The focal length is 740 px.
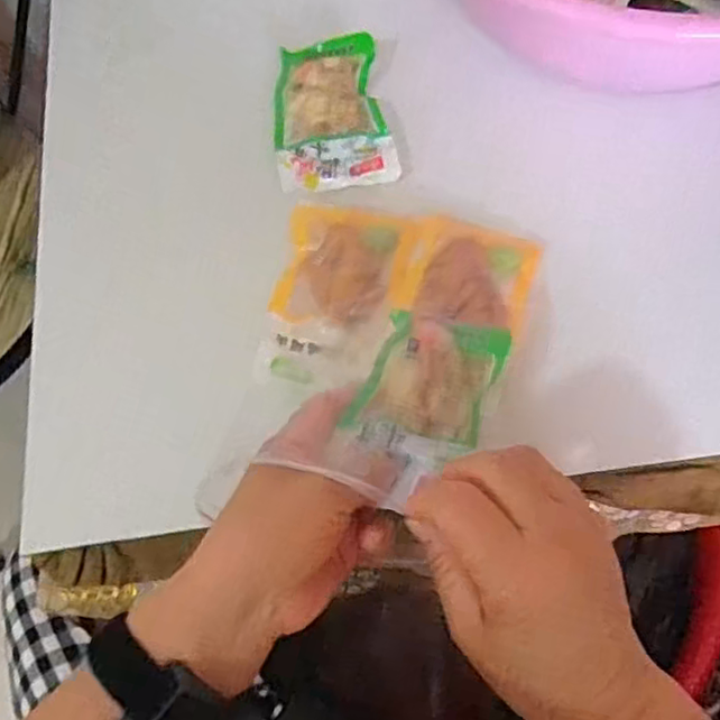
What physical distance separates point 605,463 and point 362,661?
272mm

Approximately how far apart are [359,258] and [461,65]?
19.4 centimetres

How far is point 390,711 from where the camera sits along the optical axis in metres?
0.56

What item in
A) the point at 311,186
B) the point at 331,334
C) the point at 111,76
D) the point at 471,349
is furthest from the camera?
the point at 111,76

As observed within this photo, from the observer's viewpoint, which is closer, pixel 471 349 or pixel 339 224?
pixel 471 349

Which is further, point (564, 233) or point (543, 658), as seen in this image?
point (564, 233)

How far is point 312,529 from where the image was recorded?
1.041ft

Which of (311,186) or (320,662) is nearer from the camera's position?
(311,186)

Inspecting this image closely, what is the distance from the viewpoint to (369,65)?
53.9 centimetres

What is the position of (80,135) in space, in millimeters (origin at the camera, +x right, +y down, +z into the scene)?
(-199, -160, 530)

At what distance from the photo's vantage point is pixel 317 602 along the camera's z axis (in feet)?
1.06

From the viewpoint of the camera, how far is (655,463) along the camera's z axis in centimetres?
41.6

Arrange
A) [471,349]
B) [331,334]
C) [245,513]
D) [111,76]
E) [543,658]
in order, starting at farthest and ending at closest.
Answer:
[111,76] → [331,334] → [471,349] → [245,513] → [543,658]

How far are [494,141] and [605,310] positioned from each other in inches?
5.99

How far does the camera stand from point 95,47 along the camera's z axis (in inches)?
22.16

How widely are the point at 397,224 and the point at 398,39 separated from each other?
0.18 m

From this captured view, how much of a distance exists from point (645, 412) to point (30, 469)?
36.0 centimetres

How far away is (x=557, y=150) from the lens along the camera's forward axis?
0.52 meters

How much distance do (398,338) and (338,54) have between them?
24.9 cm

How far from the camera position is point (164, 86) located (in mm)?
550

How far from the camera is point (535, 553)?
0.28 meters

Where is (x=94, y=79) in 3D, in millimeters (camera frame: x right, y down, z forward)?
(-198, -210, 557)

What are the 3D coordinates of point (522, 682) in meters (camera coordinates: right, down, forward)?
(0.062, 0.124, 0.281)
